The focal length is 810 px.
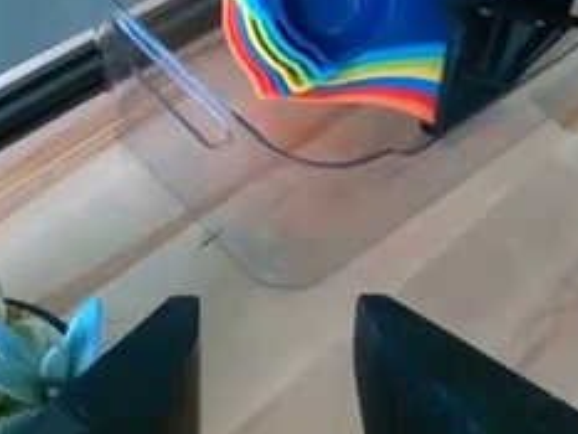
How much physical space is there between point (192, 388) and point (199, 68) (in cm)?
37.7

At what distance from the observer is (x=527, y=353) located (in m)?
0.373

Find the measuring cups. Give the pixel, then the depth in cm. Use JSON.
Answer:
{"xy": [338, 11], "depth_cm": 35.5}

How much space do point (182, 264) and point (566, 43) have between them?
281 mm

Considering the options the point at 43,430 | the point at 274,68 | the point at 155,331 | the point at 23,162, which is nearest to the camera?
the point at 43,430

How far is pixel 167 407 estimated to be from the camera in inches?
2.84

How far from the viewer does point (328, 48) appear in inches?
13.96

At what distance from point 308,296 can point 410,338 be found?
28.2cm

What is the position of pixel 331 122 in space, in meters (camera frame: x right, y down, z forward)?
(0.022, -0.051, 0.437)

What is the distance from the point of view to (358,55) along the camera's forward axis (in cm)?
35.5

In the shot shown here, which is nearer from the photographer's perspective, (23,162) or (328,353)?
(328,353)

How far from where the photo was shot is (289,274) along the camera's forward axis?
37.8cm

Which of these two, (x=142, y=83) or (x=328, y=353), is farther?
(x=142, y=83)

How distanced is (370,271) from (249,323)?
65 millimetres

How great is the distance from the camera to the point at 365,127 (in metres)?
0.438

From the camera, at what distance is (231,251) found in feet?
1.250

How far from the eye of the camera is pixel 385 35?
1.164 ft

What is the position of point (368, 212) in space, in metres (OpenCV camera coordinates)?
(0.038, -0.003, 0.406)
